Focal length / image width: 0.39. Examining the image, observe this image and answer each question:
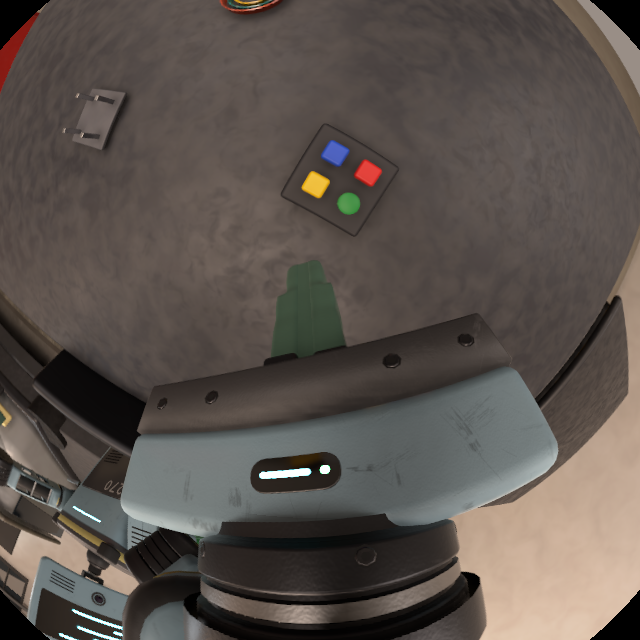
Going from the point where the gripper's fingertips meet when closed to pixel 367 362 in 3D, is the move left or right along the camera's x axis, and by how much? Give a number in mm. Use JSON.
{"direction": "right", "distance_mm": 19}

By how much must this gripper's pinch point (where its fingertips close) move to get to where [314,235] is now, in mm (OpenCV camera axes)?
(0, -86, 172)

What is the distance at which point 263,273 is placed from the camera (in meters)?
0.346

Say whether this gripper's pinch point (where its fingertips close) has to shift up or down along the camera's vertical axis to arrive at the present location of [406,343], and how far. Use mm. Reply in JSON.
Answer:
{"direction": "down", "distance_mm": 32}

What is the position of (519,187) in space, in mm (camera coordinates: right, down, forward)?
(321, -213, 276)

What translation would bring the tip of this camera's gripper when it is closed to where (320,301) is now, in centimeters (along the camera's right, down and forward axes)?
(0.8, 1.8, -4.2)

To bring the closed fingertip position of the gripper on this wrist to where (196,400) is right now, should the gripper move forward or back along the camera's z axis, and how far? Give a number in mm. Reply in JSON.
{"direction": "back", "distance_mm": 85}

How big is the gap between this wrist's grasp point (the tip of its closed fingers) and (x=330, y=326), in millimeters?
64

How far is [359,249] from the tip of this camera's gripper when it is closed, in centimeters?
20.5

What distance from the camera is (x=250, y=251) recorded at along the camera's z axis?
331 mm

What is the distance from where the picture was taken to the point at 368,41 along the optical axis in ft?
0.604

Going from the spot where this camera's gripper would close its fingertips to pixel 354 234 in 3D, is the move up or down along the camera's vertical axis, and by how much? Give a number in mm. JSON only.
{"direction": "up", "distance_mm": 81}

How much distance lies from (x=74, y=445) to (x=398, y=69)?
2835mm

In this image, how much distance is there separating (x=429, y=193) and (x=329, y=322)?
0.987 ft

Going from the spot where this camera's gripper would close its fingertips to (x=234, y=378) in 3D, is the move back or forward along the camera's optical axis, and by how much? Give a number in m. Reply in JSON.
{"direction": "back", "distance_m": 0.081}

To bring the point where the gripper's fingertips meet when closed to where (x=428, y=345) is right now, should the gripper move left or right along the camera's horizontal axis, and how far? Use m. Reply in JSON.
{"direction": "right", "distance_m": 0.035}

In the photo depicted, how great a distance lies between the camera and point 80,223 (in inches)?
11.11

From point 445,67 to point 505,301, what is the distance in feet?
1.320

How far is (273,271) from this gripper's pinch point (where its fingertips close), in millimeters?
208

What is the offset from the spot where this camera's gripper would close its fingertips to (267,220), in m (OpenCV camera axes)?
(-0.062, -0.106, 0.161)
